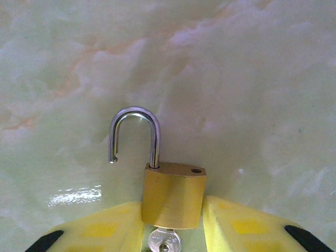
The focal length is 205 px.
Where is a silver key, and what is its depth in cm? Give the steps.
Position in the image: (164, 242)
Edge pixels: (148, 240), (180, 240)
Apparent size = 180 - 148 = 32 px
Actual size: about 1.5 cm
Distance from the camera = focal length * actual size / apparent size = 205 * 1.5 / 32 = 9.6 cm
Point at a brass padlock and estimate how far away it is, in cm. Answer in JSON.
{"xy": [174, 193], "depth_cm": 8.0}
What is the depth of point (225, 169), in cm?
9.0
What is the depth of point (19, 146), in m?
0.086
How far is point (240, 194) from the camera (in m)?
0.093
